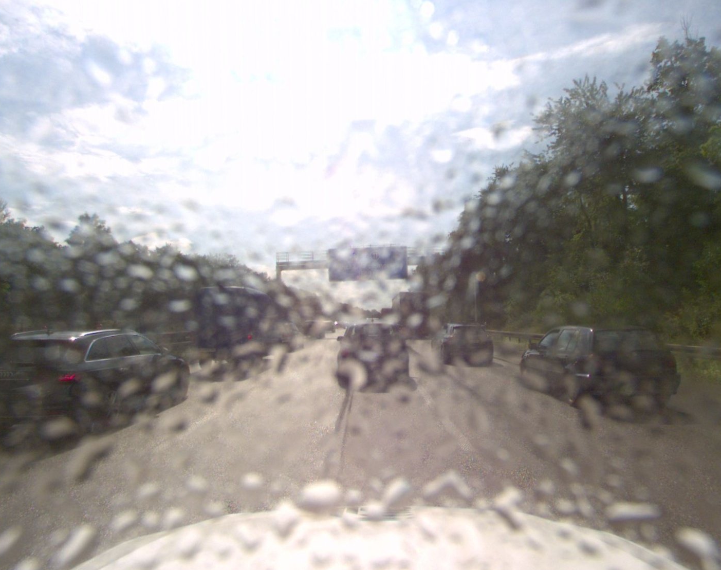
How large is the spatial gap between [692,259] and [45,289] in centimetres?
8550

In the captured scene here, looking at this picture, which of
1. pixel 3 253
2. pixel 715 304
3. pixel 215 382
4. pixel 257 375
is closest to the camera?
pixel 215 382

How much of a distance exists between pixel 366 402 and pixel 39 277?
67481mm

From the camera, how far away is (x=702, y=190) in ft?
70.0

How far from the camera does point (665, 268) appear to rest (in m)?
24.6

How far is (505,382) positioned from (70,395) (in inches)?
344

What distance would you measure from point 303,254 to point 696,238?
34928 mm

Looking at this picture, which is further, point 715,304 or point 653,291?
point 653,291

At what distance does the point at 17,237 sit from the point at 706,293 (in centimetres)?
7164

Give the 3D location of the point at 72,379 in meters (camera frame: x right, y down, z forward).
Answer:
(-3.75, 1.23, 6.49)

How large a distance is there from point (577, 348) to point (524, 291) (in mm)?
38931

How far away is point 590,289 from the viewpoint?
32114 mm

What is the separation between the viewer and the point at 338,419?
25.0 ft

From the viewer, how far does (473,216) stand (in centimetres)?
5165

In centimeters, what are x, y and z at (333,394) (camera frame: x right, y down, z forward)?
(-54, 223, 1007)

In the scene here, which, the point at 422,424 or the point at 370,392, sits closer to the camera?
the point at 422,424

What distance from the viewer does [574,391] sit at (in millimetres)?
8394

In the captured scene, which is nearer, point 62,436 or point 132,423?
point 62,436

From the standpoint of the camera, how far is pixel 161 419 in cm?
768

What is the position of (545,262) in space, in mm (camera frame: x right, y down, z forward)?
(17655, -2053, 47388)

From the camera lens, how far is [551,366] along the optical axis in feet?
30.4

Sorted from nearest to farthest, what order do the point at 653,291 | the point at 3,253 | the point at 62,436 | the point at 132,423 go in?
the point at 62,436, the point at 132,423, the point at 653,291, the point at 3,253

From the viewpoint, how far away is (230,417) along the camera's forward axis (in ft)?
26.4
